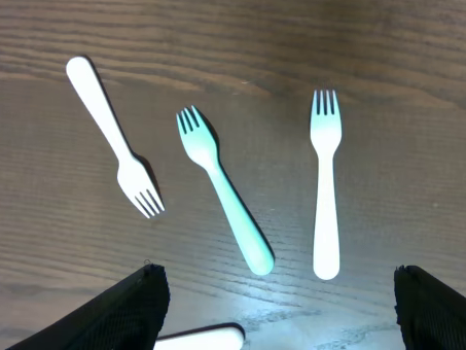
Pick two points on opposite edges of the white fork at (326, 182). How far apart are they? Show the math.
Physical size ~ 16.0 cm
Edge pixels: (326, 91), (326, 279)
Size in pixels = 279 - 91 = 188 px
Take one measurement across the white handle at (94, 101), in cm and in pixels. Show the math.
Physical size ~ 10.2 cm
Edge pixels: (73, 57), (123, 158)
Size in pixels = sqrt((123 - 73)**2 + (158 - 57)**2) = 113 px
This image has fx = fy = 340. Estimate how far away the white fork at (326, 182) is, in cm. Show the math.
Distance = focal length * physical size / size in pixels = 340 * 16.0 / 188 = 28.9 cm
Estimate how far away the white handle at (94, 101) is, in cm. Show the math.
Distance = focal length * physical size / size in pixels = 340 * 10.2 / 113 = 30.7 cm
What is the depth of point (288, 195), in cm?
29.0
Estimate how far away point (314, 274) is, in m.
0.287
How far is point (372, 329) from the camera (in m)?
0.284
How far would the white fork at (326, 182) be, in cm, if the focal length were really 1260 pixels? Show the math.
Distance = focal length * physical size / size in pixels = 1260 * 16.0 / 188 = 107.2 cm
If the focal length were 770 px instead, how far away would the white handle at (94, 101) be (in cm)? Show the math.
Distance = focal length * physical size / size in pixels = 770 * 10.2 / 113 = 69.5 cm
